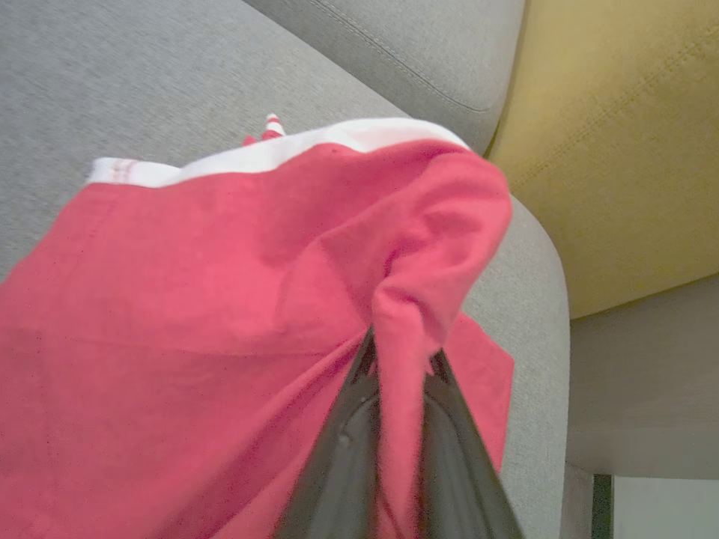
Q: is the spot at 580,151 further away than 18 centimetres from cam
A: Yes.
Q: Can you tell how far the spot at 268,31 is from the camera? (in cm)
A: 32.9 centimetres.
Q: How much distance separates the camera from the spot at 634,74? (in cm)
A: 32.6 centimetres.
